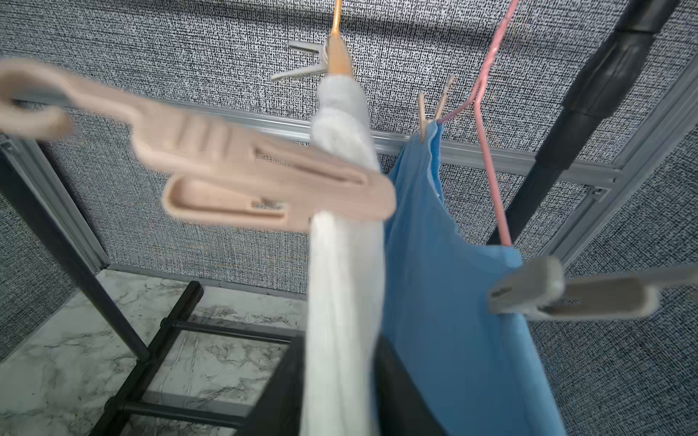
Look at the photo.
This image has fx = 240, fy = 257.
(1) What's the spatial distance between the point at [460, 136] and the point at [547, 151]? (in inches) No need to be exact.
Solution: About 10 inches.
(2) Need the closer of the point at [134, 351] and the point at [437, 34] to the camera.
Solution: The point at [437, 34] is closest.
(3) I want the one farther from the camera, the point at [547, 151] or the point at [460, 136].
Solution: The point at [460, 136] is more distant.
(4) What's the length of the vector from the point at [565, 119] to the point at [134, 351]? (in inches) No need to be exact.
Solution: Roughly 29 inches.
